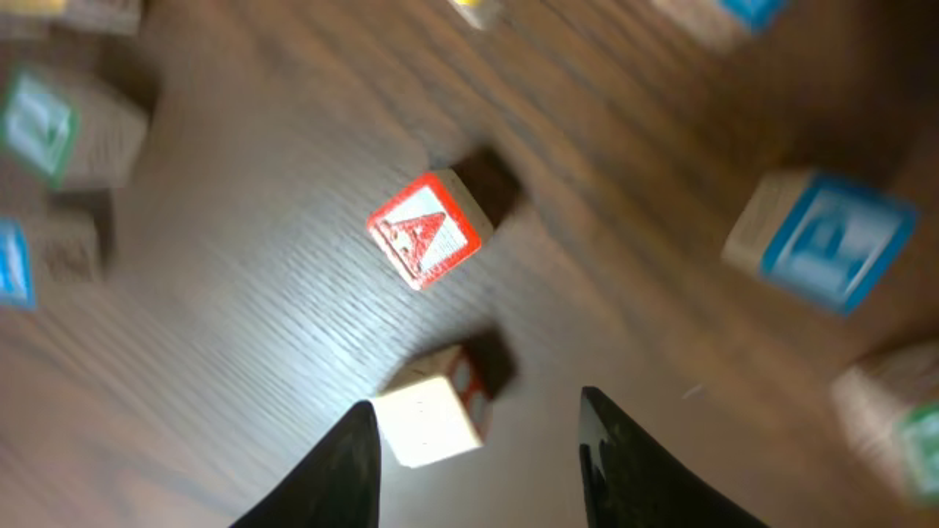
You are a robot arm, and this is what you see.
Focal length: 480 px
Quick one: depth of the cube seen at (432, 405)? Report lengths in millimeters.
I'd say 167 millimeters.
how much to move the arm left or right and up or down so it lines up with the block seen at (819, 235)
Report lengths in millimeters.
Jog 98 millimeters to the right and 24 millimeters up.
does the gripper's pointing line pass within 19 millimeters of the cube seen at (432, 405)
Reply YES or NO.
NO
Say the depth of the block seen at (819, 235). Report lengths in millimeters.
Roughly 130 millimeters from the viewpoint.
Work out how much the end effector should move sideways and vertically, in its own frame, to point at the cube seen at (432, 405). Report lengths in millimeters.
The sideways and vertical offset from the gripper's axis to the cube seen at (432, 405) is 12 millimeters to the left and 44 millimeters down.
